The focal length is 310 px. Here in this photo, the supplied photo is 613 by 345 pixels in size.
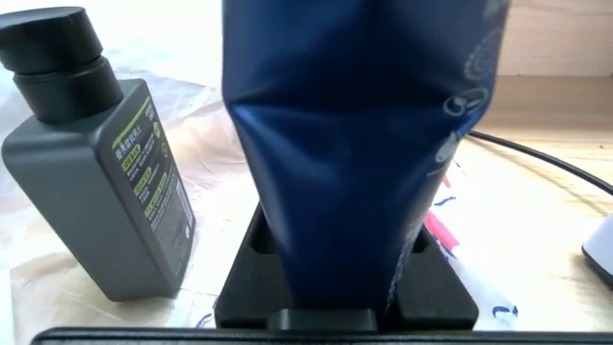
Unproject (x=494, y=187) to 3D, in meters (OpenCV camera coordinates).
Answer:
(0.129, 0.010, 0.213)

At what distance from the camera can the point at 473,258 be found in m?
0.172

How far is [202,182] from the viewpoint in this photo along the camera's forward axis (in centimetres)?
22.0

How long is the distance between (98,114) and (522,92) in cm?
36.9

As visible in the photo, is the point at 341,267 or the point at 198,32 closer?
the point at 341,267

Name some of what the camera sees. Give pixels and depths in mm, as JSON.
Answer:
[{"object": "grey bottle", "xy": [105, 182], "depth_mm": 112}, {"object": "pouch", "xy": [354, 144], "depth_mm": 47}]

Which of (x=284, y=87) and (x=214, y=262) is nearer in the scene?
(x=284, y=87)

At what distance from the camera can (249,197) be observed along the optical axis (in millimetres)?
217

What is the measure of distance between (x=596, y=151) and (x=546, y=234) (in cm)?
11.8

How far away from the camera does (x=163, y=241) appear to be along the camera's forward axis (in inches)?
5.95

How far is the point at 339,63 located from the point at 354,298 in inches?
1.87

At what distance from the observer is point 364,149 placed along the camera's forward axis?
0.048 metres

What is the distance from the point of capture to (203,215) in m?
0.203

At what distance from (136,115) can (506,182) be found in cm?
22.8

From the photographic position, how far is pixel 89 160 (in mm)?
105

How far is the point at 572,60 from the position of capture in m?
0.347

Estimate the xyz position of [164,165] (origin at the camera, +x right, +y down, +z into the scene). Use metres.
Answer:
(-0.071, -0.004, 0.157)

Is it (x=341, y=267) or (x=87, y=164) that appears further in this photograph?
(x=87, y=164)
